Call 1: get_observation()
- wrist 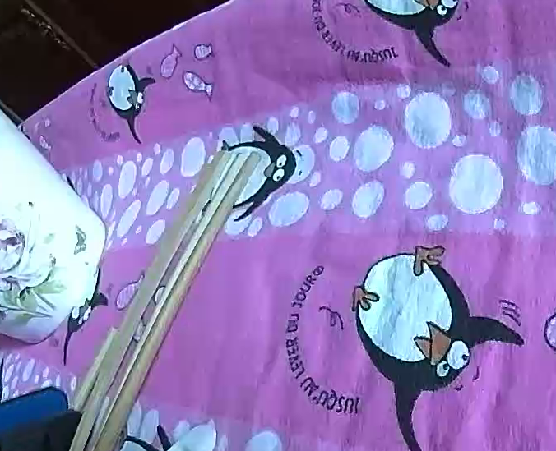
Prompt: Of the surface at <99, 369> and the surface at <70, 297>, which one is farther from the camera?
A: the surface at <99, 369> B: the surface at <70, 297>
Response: B

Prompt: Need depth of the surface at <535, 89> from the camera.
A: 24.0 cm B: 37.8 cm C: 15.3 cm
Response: C

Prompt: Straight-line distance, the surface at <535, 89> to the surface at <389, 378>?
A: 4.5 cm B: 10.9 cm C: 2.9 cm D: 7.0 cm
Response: B

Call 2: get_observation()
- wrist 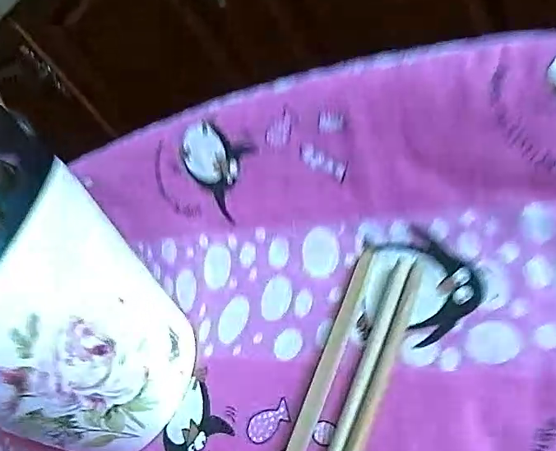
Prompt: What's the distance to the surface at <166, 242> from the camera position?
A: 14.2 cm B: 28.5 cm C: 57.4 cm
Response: B

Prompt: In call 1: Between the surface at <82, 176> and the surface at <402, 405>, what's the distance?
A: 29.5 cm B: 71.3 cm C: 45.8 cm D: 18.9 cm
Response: A

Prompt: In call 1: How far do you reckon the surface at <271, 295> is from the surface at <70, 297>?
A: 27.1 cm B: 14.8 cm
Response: B

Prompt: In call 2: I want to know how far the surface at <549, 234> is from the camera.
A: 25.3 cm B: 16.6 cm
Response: B

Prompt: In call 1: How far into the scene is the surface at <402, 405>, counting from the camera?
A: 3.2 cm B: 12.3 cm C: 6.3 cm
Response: B

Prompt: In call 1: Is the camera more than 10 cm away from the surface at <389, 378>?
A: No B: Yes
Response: B

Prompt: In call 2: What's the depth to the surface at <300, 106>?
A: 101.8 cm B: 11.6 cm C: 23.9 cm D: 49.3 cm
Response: C

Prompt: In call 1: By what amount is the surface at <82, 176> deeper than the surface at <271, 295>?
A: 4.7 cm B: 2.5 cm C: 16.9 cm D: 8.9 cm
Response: C

